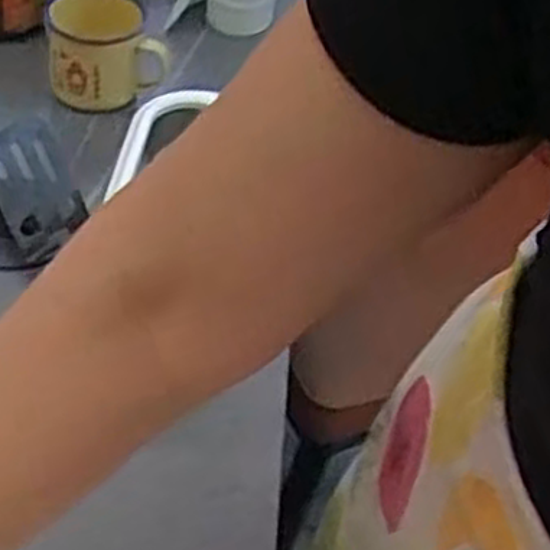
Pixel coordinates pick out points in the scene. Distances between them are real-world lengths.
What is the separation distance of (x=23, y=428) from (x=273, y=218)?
110 mm

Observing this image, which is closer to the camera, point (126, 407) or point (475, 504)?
point (126, 407)

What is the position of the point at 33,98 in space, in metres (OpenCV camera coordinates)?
(-0.190, -0.139, 0.800)

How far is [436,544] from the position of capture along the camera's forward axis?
1.460 feet

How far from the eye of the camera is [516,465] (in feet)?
1.282

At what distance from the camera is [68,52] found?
0.754 metres

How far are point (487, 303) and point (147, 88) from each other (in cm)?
39.2

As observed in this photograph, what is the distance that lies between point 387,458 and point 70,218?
0.897 ft

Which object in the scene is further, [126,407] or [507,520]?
[507,520]

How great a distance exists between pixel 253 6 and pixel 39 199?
315 millimetres

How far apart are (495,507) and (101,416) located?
0.163m

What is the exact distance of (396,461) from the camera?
0.518 m

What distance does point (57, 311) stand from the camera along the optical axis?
0.344 m

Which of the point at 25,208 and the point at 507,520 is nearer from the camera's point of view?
the point at 507,520

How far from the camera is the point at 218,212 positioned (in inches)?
13.40

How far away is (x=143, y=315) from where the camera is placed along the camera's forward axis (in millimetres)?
344

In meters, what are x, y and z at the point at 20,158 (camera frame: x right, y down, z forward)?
(-0.160, -0.074, 0.639)

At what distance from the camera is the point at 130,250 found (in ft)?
1.133

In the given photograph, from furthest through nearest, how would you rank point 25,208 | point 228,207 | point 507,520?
point 25,208 > point 507,520 > point 228,207

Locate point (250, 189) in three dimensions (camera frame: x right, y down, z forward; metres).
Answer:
(-0.008, -0.028, 0.338)

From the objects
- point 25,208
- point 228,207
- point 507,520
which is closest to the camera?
point 228,207

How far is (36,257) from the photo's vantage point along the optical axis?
66.4 cm

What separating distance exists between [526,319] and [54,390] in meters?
0.186
